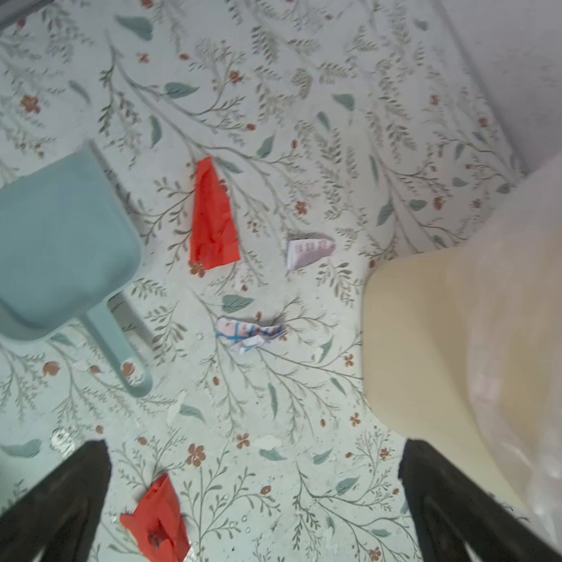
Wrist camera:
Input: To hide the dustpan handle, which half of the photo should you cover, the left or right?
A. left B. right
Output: A
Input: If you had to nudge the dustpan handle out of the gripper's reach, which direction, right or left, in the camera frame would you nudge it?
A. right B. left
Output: B
